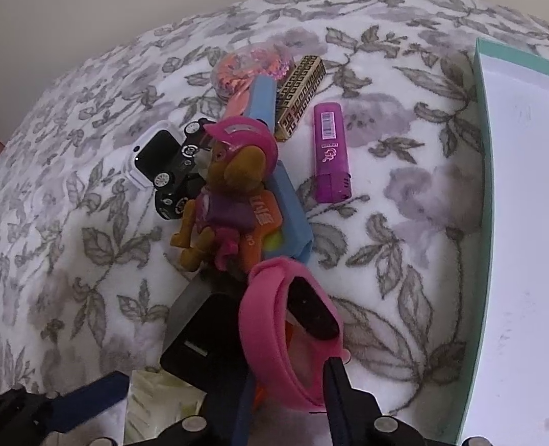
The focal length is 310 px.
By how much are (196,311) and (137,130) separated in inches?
9.70

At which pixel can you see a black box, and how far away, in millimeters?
(206, 344), 111 millimeters

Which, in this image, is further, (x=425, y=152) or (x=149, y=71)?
(x=149, y=71)

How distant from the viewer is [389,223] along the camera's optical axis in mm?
163

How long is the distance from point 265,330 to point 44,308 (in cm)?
24.0

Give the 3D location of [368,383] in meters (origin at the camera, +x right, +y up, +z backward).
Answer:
(0.044, -0.073, -0.127)

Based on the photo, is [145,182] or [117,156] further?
[117,156]

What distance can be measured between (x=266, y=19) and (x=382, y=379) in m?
0.40

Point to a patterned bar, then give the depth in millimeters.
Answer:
(301, 94), 215 millimeters

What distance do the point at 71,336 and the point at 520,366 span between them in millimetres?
292

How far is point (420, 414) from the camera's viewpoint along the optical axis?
0.11m

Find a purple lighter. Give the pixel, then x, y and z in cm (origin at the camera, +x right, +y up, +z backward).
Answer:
(331, 153), at (3.4, 4.3, -18.5)

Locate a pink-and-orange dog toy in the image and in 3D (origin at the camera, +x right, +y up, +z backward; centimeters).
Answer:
(229, 194), at (-2.2, 1.4, -15.4)

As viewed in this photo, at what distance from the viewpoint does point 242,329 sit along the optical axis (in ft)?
0.33

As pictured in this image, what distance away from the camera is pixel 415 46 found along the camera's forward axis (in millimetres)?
238

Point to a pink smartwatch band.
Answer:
(280, 331)

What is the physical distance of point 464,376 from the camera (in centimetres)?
10.4

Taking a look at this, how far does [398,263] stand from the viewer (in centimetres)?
15.1

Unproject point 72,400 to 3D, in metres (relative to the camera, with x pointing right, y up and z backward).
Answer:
(-0.106, -0.084, -0.117)

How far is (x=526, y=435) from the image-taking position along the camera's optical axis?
8.6cm

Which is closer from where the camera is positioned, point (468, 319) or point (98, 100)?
point (468, 319)

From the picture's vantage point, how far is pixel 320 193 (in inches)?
7.01
